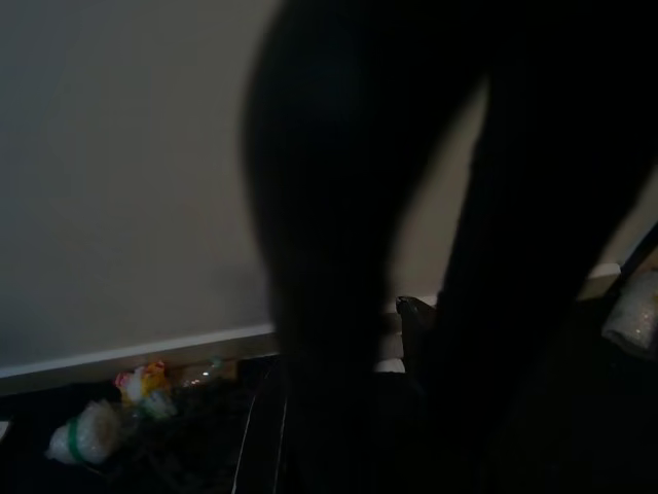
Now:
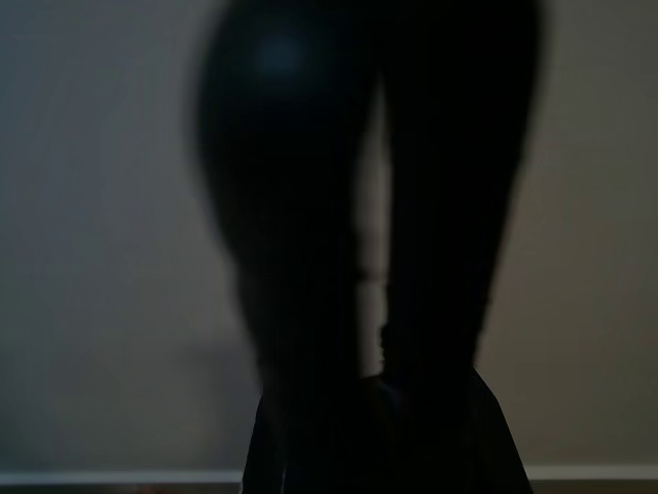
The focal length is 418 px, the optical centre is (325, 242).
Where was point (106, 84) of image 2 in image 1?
out of view
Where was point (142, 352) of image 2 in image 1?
[100, 216]
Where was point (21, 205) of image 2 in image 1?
out of view
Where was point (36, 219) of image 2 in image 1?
out of view
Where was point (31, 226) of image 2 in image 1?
out of view
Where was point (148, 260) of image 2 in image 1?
[68, 114]
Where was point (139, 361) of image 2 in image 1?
[101, 226]
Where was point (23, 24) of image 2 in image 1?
out of view
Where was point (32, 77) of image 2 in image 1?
out of view
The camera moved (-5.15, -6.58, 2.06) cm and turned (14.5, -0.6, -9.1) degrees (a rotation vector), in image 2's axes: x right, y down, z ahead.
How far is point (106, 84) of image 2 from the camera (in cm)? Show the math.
Same point in image 1: out of view, so can't triangulate
Estimated depth: about 26.7 cm
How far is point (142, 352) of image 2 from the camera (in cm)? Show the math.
Same point in image 1: (100, 216)
Lens distortion: small
Without the rotation = (100, 216) rotated by (-14.5, 0.6, 9.1) degrees = (103, 287)
Shift in y = 287 - 352 = -65 px
Pixels from centre = 287 - 242 = 45 px
Depth = (focal length * move down - pixels from centre * move ahead) / shift = (418 * (-6.58) - 45 * 2.06) / (-65) = (-2750.44 - 92.7) / (-65) = -2843.14 / (-65) = 43.7 cm
